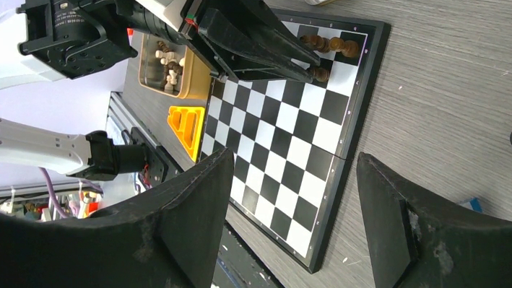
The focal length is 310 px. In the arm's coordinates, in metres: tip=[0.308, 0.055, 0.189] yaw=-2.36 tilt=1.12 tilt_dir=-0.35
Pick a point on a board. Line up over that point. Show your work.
Board: pixel (287, 123)
Going straight down, the gripper lands at: (427, 151)
Error right in the image: about -0.162 m
Error up in the image: about 0.033 m
Image right, in the arm's axes = (cos(yaw), sin(yaw)) = (cos(-2.36), sin(-2.36)) = (-0.710, -0.704)
Image up, in the arm's axes = (-sin(yaw), cos(yaw)) = (0.704, -0.710)
Move = error right * image right + error up * image up = -0.162 * (-0.710, -0.704) + 0.033 * (0.704, -0.710) = (0.138, 0.091) m
Target = tip + move = (0.308, 0.055) + (0.138, 0.091) = (0.446, 0.146) m
Distance to move = sqrt(0.138^2 + 0.091^2) = 0.165 m
Already lined up (within 0.02 m)? 0.165 >= 0.02, so no
